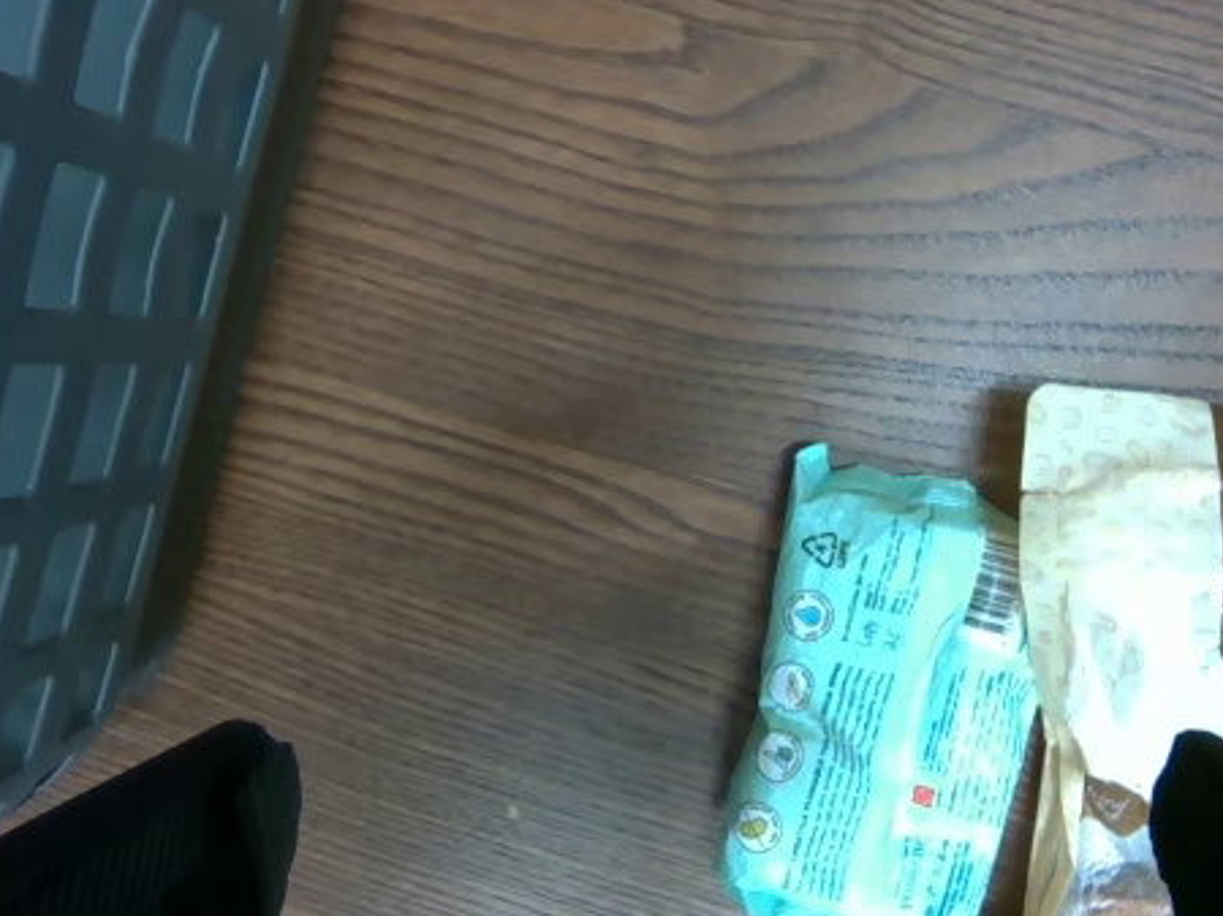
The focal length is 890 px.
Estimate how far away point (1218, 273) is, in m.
0.236
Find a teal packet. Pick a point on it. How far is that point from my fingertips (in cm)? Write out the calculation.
Where the fingertips would meet: pixel (703, 774), depth ≈ 9.5 cm
Teal packet: pixel (881, 762), depth ≈ 22.6 cm
Forward = object depth − fingertip depth = 22.6 − 9.5 = 13.1 cm
Right of the fingertips ≈ 4.4 cm
Down from the fingertips ≈ 4.3 cm
Distance = √(forward² + right² + down²) = √(13.1² + 4.4² + 4.3²) = 14.5 cm
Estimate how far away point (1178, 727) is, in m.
0.203
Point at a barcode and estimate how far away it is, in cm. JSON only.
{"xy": [990, 618], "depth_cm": 22.7}
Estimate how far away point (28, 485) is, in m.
0.168
